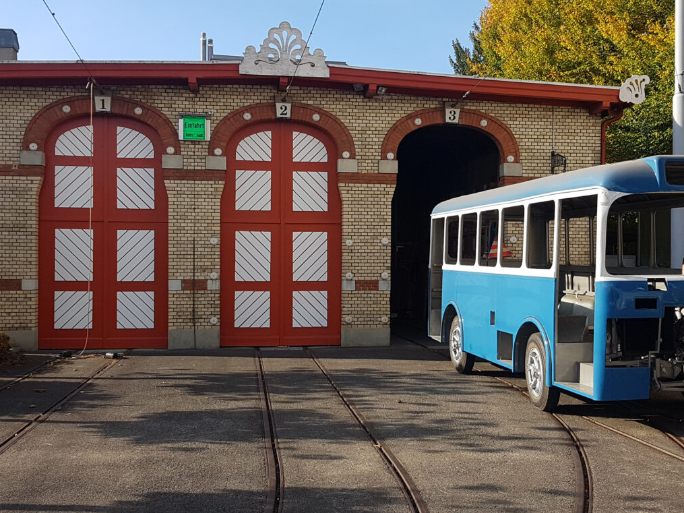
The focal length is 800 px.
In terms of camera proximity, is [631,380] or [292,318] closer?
[631,380]

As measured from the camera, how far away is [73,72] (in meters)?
15.1

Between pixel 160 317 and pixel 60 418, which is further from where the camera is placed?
pixel 160 317

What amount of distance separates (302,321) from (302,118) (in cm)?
408

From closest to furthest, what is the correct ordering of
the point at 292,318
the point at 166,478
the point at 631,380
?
the point at 166,478, the point at 631,380, the point at 292,318

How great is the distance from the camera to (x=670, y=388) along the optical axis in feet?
26.2

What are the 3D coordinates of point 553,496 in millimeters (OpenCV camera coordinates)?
(1541, 1749, 5741)

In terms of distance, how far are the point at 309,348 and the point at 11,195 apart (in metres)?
6.35

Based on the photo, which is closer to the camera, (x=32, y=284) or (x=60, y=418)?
(x=60, y=418)

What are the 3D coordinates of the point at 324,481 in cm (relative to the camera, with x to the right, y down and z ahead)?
(-14, 175, 620)

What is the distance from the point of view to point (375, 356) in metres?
14.6

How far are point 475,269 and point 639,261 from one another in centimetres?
276

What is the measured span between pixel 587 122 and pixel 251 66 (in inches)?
281

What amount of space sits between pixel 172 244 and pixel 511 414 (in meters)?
8.69

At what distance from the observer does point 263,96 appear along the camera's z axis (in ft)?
52.1

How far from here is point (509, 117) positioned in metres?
16.5

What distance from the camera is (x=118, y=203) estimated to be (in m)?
15.9

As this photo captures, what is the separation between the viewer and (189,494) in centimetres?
587

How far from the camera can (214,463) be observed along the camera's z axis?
6.77 metres

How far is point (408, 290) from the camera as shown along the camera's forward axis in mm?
24135

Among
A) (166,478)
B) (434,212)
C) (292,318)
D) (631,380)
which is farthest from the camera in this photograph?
(292,318)

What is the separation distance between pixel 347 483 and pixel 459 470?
100 centimetres

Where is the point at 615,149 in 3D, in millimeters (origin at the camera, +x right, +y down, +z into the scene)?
(9670, -3766, 27757)
